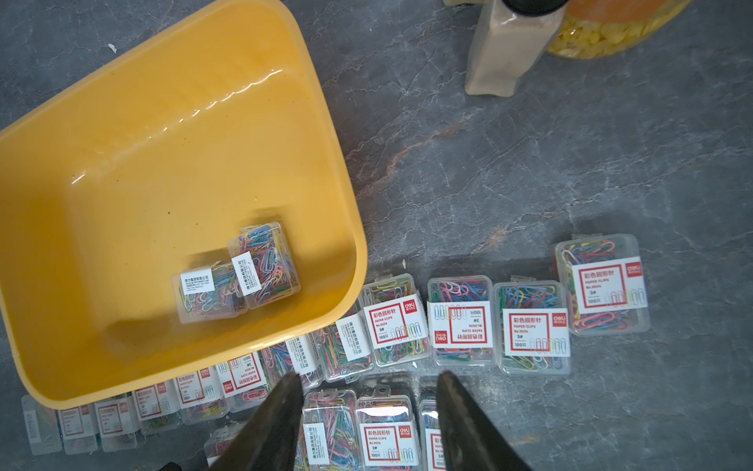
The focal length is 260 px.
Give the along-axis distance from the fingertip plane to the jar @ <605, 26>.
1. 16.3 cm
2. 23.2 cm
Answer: 1
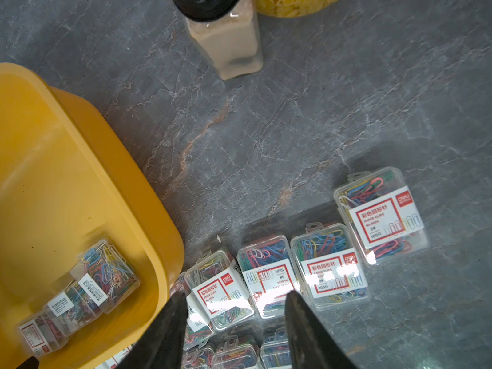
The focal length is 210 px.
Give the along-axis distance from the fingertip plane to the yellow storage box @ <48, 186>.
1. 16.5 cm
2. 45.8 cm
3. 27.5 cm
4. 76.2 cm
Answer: 1
